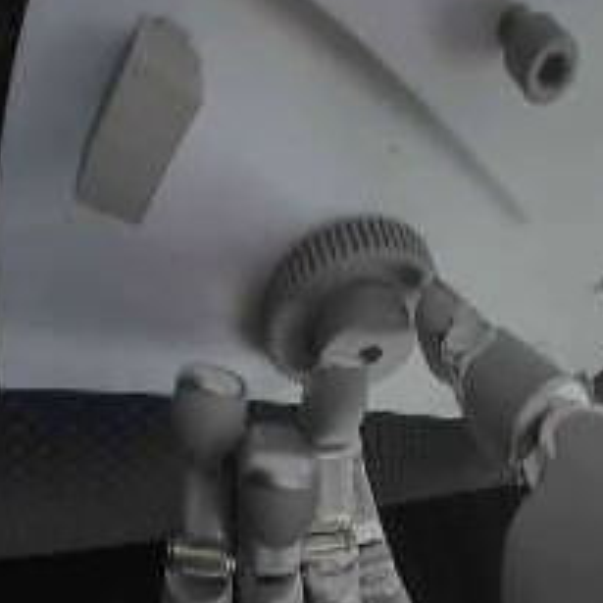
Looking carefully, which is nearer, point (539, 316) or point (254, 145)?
point (254, 145)

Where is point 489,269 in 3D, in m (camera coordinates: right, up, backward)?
(0.072, 0.013, -0.147)

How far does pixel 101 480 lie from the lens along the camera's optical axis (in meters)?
0.174

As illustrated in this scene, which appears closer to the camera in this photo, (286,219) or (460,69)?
(460,69)

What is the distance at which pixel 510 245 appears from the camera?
0.139m

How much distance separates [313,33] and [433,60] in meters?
0.024

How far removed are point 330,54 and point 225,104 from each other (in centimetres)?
2.3

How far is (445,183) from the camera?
0.373ft

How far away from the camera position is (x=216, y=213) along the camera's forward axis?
0.104m

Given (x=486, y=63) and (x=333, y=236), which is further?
(x=333, y=236)

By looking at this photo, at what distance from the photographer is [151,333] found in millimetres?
124

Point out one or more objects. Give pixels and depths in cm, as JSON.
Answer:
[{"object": "short pegs", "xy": [533, 51], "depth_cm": 6.1}, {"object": "small ridged gear", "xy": [345, 298], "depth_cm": 11.9}]

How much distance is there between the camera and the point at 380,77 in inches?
3.50

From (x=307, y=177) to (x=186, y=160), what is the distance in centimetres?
3.0

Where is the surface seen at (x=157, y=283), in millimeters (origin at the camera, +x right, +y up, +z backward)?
(-40, 5, -113)

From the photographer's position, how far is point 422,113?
0.317 ft

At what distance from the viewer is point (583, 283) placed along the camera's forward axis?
17.2cm

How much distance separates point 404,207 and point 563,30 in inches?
2.49
